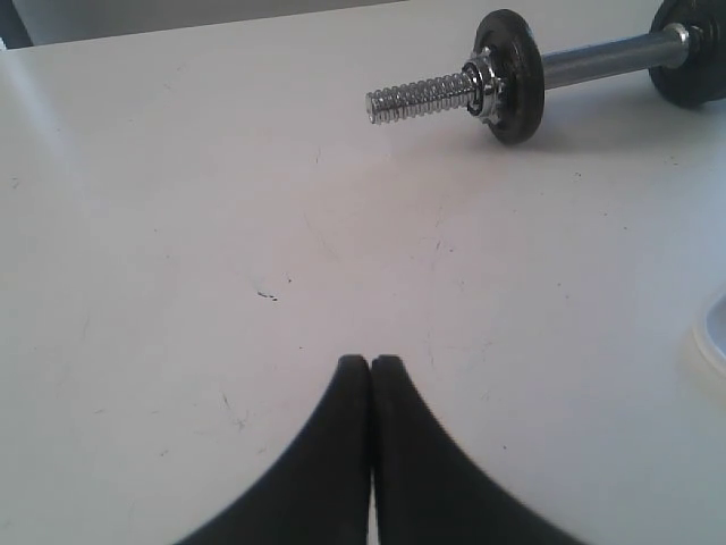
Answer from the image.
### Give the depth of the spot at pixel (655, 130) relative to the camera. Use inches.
Roughly 16.5 in.

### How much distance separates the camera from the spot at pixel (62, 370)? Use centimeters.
Roughly 28.7 cm.

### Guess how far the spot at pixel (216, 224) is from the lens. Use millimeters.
Roughly 373 mm.

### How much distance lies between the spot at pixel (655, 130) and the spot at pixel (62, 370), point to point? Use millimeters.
Roughly 421 mm.

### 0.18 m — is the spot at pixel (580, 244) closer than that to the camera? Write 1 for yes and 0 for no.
0

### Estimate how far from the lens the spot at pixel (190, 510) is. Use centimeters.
Roughly 22.6 cm.

